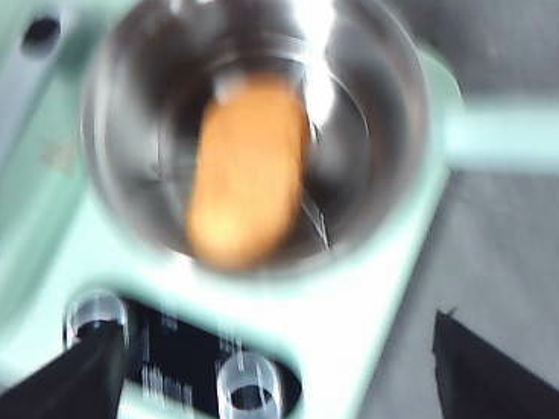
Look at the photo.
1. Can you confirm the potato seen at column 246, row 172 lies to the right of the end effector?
no
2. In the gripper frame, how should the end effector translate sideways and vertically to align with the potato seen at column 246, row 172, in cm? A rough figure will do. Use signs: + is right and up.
(-1, -3)
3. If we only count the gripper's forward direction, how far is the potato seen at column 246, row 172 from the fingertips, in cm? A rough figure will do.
17
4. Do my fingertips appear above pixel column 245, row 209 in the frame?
no
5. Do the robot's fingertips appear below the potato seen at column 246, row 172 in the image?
yes
